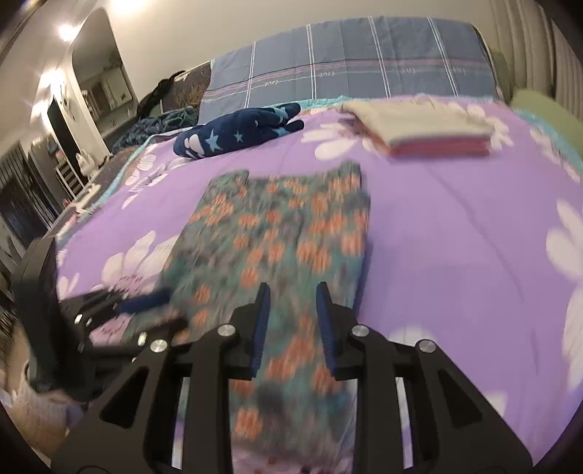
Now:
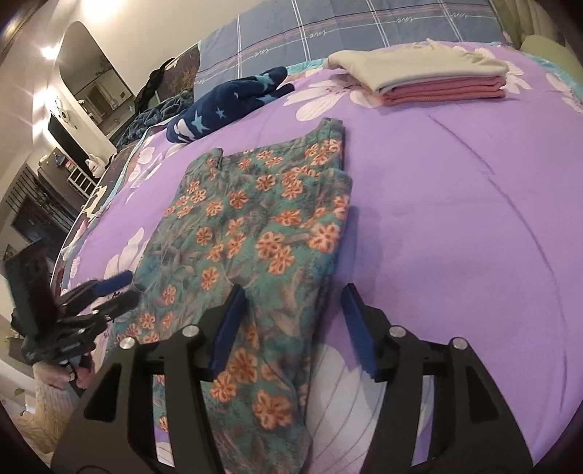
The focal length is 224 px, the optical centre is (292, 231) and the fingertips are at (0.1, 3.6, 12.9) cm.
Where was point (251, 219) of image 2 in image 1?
[285, 231]
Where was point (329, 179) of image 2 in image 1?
[352, 204]
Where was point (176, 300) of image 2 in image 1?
[210, 299]
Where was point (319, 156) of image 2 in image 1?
[342, 188]
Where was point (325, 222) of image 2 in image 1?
[352, 235]
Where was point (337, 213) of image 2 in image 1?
[361, 228]
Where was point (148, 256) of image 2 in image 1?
[178, 259]
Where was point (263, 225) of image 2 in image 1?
[298, 235]
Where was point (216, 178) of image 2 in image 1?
[247, 195]
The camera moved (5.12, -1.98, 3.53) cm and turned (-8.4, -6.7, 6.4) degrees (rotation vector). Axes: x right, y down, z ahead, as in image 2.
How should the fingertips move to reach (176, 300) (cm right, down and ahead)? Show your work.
Match in image 1: (210, 299)
Lens distortion: too large to triangulate
Depth by eye ≈ 15.7 cm
Right of the camera ≈ -9.4 cm
Down from the camera ≈ 5.6 cm
Offset = (right, down, depth) - fingertips = (-9.4, 5.6, 15.7) - (0.1, 3.6, 12.9) = (-9.5, 2.0, 2.8) cm
Would the fingertips close on that exact spot? no
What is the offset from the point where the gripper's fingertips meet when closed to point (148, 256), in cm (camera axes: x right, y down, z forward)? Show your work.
Match in image 1: (178, 259)
Lens distortion: too large to triangulate
Depth by eye ≈ 20.1 cm
Right of the camera ≈ -15.3 cm
Down from the camera ≈ 2.6 cm
Offset = (right, down, depth) - fingertips = (-15.3, 2.6, 20.1) - (0.1, 3.6, 12.9) = (-15.4, -1.0, 7.2) cm
Would the fingertips close on that exact spot? no
